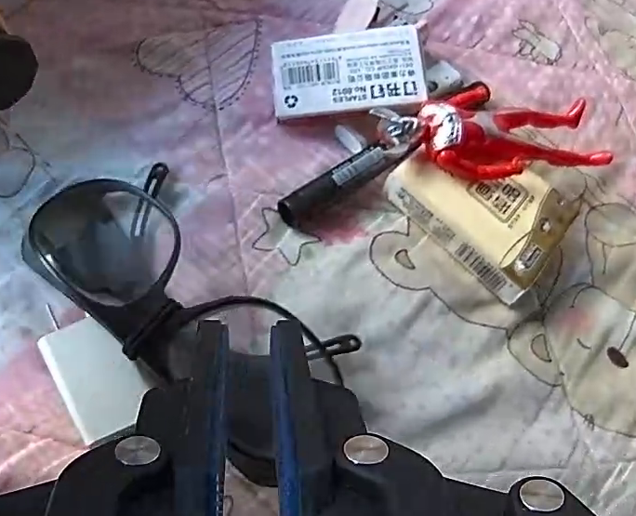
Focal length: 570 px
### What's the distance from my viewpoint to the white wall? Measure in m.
I can't spot any white wall.

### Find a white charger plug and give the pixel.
(91,374)

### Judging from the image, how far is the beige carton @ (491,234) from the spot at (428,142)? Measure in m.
0.046 meters

